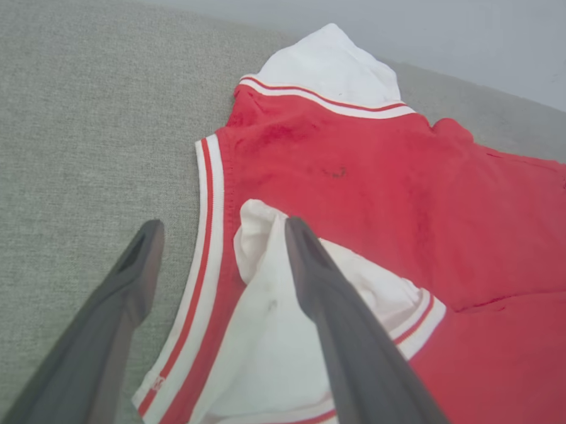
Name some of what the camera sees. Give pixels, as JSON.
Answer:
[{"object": "folded sleeve", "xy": [272, 341]}]

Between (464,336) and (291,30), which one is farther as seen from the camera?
(291,30)

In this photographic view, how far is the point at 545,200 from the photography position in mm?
341

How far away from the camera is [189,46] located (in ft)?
0.85

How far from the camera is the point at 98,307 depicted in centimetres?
6.7

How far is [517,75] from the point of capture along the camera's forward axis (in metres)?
0.69

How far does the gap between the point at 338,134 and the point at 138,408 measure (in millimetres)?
219

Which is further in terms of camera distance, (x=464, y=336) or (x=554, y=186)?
(x=554, y=186)

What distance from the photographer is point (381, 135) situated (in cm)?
26.9

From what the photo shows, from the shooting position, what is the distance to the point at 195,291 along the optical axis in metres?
0.16

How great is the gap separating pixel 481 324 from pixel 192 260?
20.4cm

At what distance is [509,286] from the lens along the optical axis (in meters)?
0.26

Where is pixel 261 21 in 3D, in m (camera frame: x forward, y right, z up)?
(0.473, -0.033, 0.298)

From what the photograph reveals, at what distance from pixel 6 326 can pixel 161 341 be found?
0.07m

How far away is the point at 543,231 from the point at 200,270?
320mm

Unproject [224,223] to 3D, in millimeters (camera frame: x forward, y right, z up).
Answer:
(183, -35, -7)

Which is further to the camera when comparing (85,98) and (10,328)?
(85,98)

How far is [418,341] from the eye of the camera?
0.600ft
